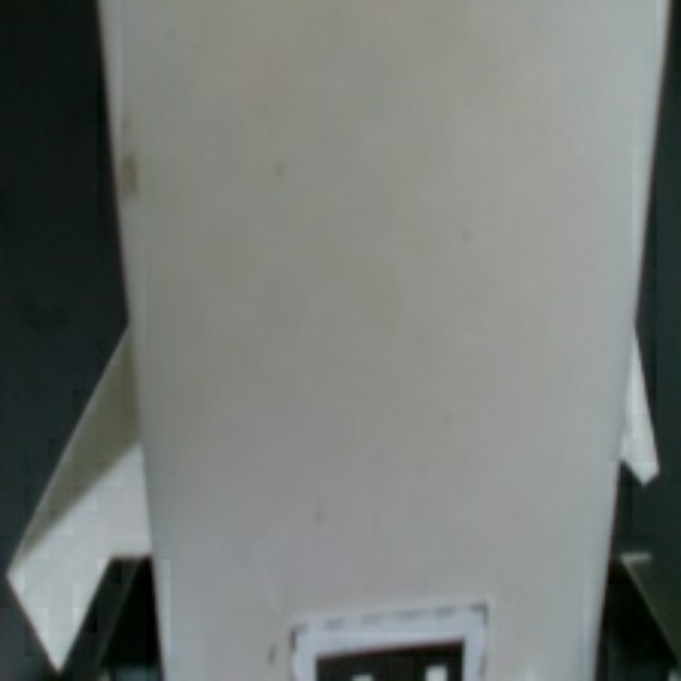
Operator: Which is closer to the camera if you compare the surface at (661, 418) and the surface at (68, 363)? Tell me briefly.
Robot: I'd say the surface at (68, 363).
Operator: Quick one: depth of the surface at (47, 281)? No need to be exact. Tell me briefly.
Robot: About 21 cm from the camera.
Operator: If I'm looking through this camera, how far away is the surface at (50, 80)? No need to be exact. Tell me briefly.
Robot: Looks like 20 cm.
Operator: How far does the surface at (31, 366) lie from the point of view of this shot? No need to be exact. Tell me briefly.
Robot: Looks like 22 cm.
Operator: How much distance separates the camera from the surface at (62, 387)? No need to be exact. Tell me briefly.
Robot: Close to 22 cm.
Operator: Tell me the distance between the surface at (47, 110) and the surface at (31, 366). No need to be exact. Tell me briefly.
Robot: They're about 7 cm apart.
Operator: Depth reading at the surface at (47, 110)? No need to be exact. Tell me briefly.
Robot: Maybe 20 cm.
